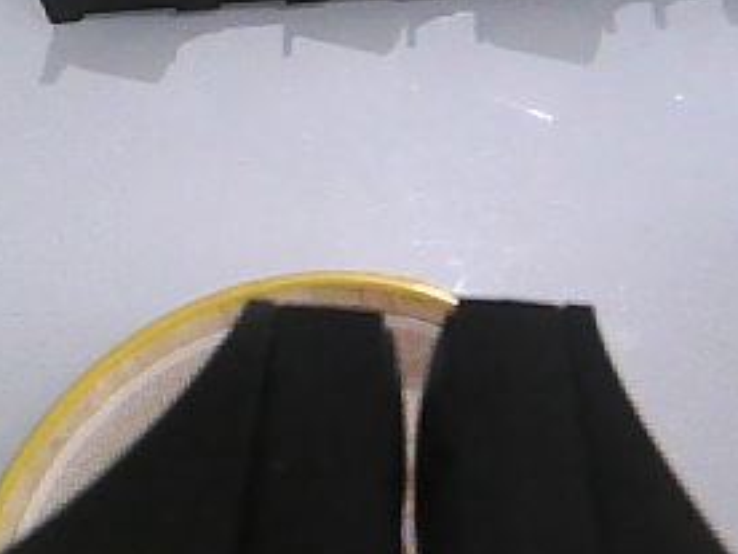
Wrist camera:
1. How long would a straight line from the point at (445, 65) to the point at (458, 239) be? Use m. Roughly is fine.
0.10
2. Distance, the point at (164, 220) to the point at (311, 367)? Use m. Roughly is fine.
0.50
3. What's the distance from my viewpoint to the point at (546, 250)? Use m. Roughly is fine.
0.56
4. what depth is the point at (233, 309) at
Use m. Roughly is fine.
0.49
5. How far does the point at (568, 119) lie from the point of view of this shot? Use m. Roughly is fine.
0.60
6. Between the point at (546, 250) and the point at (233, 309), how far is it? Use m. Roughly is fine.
0.14
